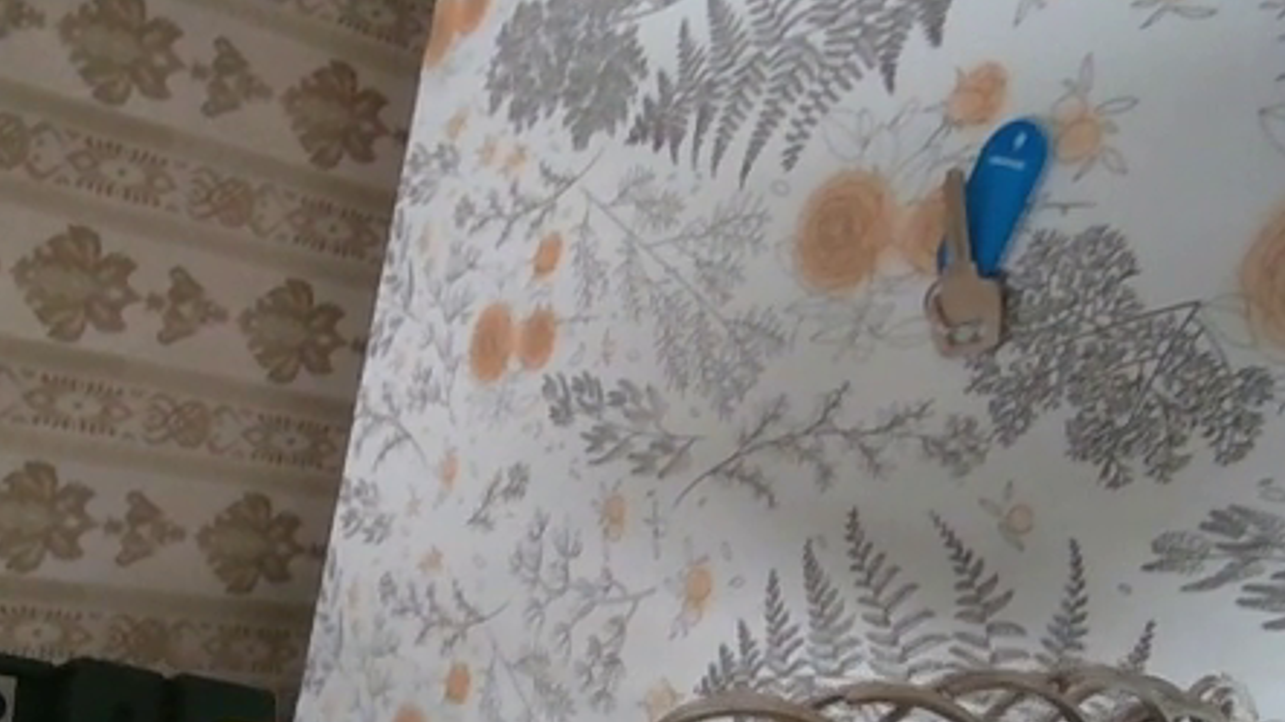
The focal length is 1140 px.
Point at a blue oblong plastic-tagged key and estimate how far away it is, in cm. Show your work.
Position in the image: (1010, 166)
Endpoints: (971, 253), (1029, 120)
Size in pixels = √((1029 − 971)² + (253 − 120)²) = 145 px
Real size ≈ 3.9 cm
Depth = focal length × real size ÷ size in pixels = 1140 × 3.9 ÷ 145 = 30.7 cm
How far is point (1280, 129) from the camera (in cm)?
25.7
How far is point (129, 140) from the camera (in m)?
0.670
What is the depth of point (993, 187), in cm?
31.6
